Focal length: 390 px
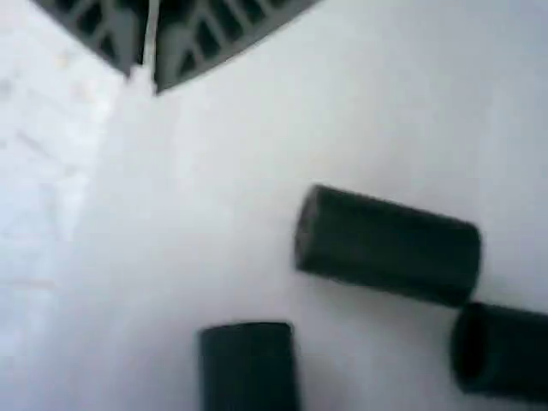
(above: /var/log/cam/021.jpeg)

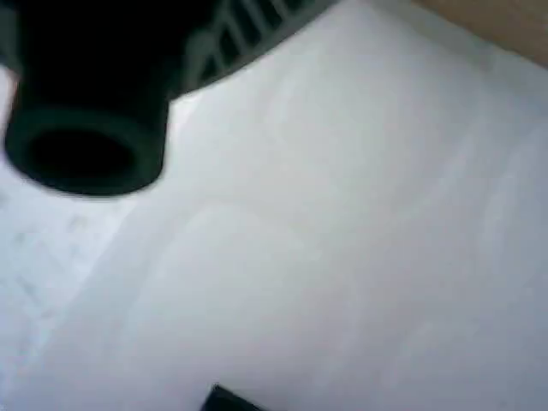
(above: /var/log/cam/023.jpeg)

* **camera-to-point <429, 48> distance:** 23.0cm
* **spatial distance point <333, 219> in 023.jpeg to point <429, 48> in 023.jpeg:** 11.7cm
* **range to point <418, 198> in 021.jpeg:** 18.4cm
